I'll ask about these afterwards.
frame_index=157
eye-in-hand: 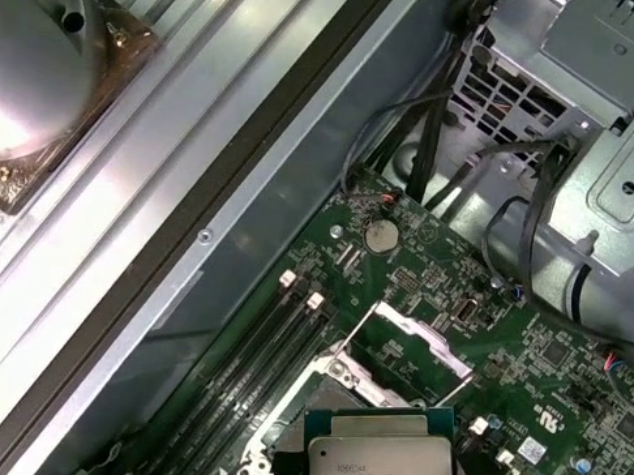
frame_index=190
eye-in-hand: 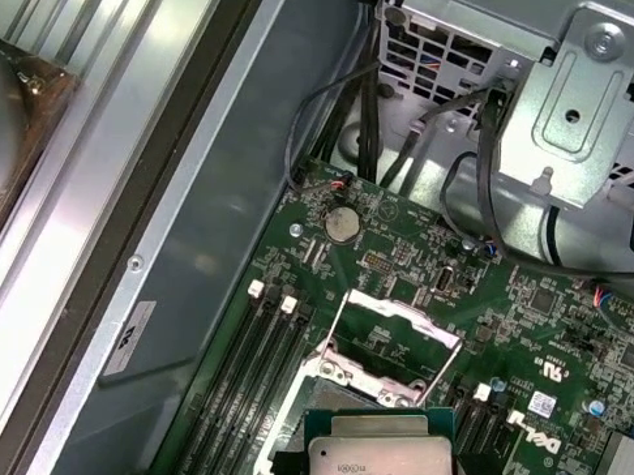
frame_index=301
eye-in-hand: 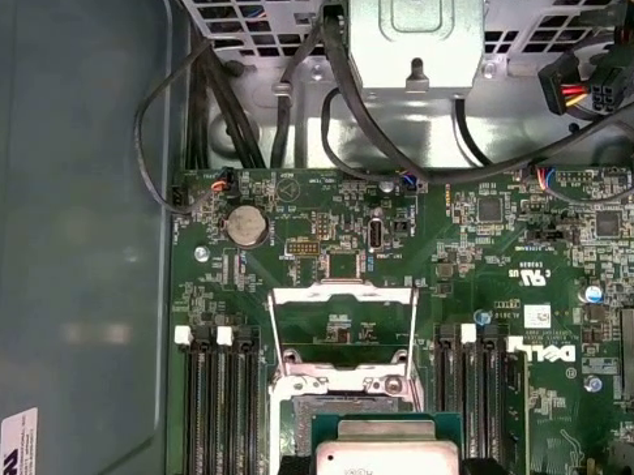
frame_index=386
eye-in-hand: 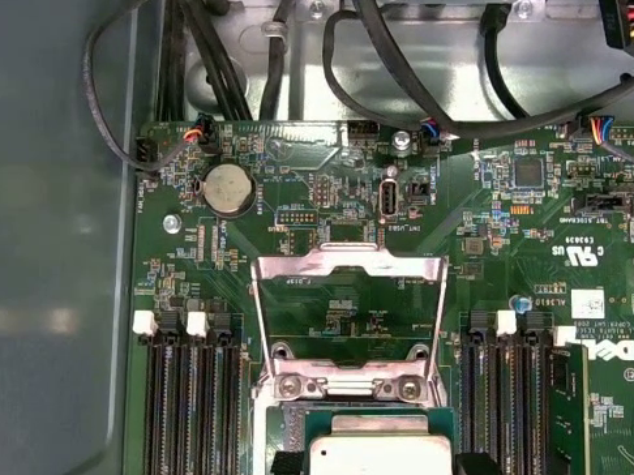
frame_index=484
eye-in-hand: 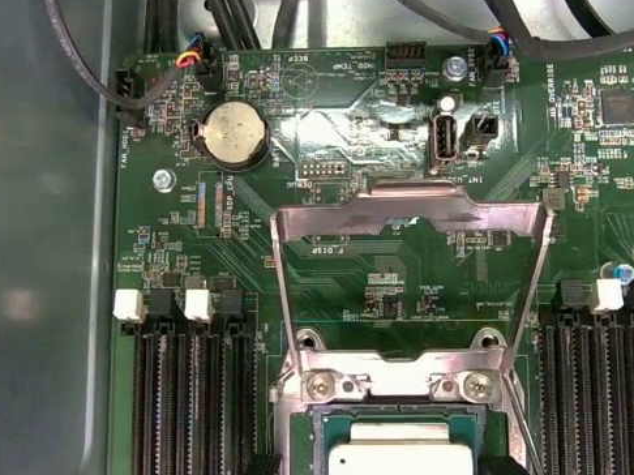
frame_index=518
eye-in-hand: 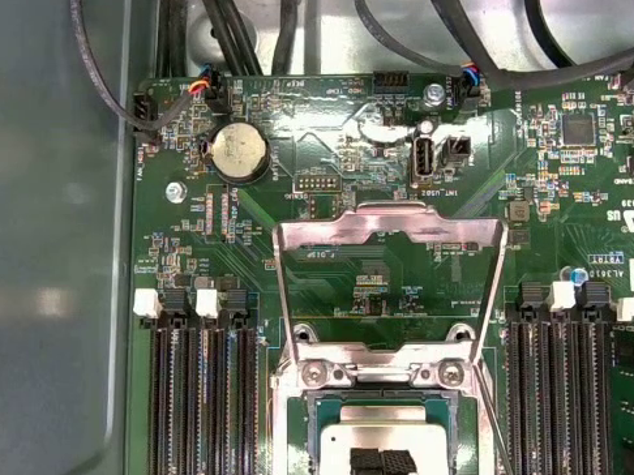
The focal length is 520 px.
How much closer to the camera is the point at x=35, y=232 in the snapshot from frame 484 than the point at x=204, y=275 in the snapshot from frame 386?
3.1 inches
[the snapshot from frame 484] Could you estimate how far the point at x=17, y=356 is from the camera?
5.0 inches
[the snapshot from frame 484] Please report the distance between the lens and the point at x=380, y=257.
6.4 inches
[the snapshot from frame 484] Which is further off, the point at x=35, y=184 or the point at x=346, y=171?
The point at x=346, y=171
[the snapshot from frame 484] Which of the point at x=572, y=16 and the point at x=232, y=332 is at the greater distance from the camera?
The point at x=572, y=16
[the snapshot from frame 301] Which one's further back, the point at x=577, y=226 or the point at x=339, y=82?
The point at x=577, y=226
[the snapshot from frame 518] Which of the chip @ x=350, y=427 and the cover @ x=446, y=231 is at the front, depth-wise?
The cover
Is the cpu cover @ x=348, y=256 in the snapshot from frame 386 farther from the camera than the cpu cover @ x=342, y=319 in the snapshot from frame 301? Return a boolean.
False
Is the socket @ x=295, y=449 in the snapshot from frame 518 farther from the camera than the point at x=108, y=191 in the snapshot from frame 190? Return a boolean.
False
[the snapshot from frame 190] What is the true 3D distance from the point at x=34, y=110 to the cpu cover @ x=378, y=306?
10.2 inches
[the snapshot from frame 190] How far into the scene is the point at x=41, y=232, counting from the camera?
13.7 inches
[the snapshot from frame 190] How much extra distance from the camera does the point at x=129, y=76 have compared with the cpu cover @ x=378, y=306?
2.4 inches
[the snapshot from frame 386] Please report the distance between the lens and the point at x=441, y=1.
5.7 inches
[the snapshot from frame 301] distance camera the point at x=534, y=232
9.9 inches
